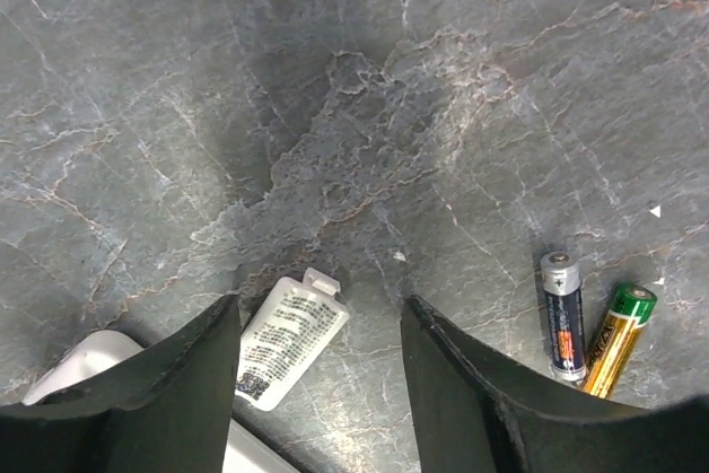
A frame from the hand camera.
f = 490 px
Q: Camera distance of the dark battery seen at column 559, row 265?
A: 0.14 m
Q: how much left or right till im lined up with the dark battery seen at column 559, row 265
A: Right 0.07 m
